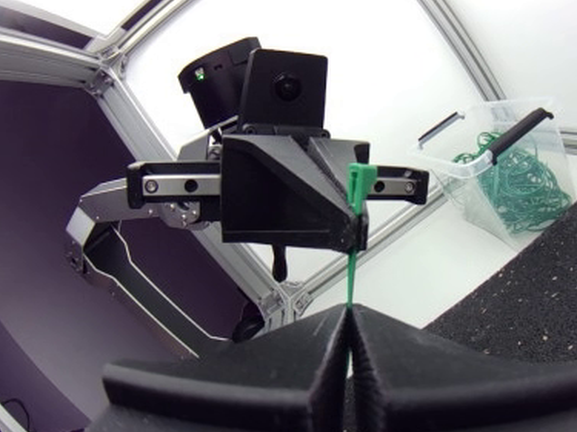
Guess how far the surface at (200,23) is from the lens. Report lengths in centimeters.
72.3
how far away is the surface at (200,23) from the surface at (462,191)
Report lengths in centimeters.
68.0
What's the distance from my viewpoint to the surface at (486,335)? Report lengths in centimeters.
35.1
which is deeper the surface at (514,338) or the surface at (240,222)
surface at (514,338)
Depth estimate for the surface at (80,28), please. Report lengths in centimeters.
55.7
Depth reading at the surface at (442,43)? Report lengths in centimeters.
70.7
